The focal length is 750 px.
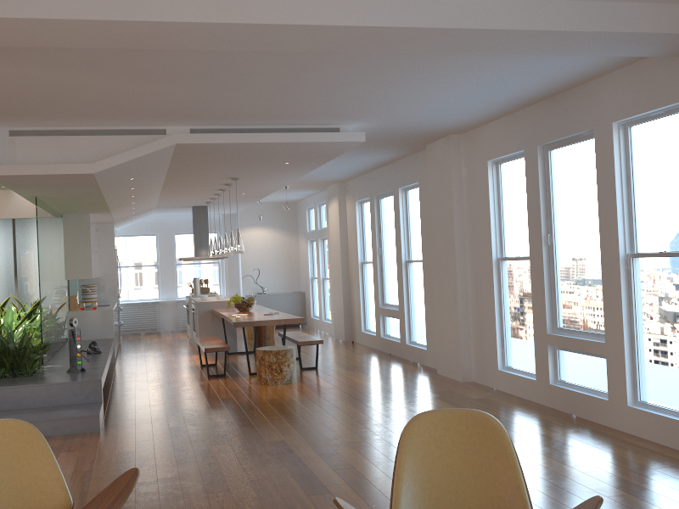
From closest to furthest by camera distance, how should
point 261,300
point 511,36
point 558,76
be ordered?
point 511,36 < point 558,76 < point 261,300

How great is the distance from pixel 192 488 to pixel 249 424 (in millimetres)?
1814

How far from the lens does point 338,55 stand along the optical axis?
4.81 meters

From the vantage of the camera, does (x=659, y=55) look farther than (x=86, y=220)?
No

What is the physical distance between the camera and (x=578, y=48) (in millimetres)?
4690

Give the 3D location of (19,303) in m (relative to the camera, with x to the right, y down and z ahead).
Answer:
(-4.77, 0.73, 11.02)

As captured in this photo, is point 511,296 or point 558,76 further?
point 511,296

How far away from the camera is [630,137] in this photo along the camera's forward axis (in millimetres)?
5738

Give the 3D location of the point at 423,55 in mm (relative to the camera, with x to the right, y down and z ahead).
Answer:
(544, -1300, 4936)

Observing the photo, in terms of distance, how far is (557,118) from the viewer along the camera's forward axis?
647 cm

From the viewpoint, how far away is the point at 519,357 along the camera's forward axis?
293 inches

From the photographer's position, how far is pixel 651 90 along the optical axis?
17.4ft

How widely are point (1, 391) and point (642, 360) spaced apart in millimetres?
5496

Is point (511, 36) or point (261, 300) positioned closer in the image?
point (511, 36)

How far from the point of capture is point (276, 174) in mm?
9583

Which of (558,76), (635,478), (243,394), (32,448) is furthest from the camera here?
(243,394)

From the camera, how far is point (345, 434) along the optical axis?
603cm

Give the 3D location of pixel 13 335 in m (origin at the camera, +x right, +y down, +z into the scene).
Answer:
(-3.52, 0.87, 7.96)

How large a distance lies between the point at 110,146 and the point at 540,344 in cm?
429

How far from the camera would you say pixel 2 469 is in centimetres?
330

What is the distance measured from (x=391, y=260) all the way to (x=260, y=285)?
6.02 metres

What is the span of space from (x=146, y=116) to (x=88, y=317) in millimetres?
5614

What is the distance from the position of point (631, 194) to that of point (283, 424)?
11.0 ft
